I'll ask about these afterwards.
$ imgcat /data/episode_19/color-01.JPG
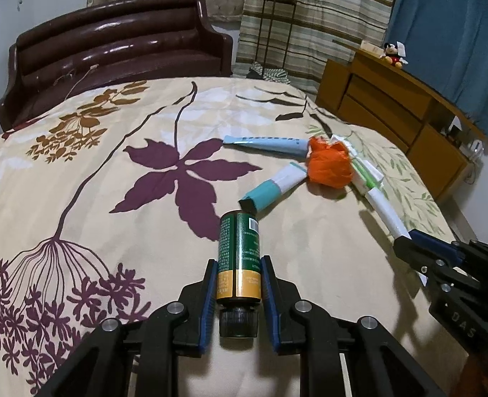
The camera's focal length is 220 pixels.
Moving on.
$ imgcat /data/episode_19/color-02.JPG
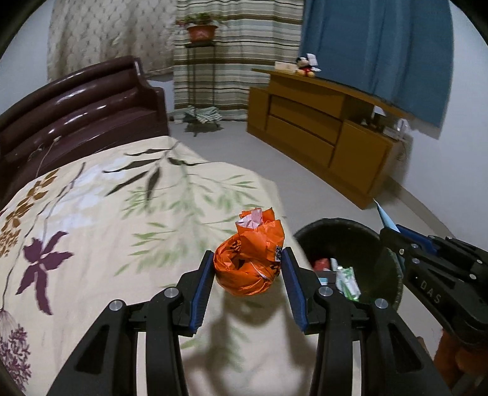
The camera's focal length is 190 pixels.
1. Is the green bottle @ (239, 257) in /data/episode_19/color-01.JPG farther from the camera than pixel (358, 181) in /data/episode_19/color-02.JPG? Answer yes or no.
no
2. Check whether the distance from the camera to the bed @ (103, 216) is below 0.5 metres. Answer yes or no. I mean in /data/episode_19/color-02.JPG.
yes
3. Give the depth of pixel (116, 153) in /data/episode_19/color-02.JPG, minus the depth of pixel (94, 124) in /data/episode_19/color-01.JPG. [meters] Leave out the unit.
0.136
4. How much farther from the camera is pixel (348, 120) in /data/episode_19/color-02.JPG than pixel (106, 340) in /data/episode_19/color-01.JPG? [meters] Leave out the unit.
0.957
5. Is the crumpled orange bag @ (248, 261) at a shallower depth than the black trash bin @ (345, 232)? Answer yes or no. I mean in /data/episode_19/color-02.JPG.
yes
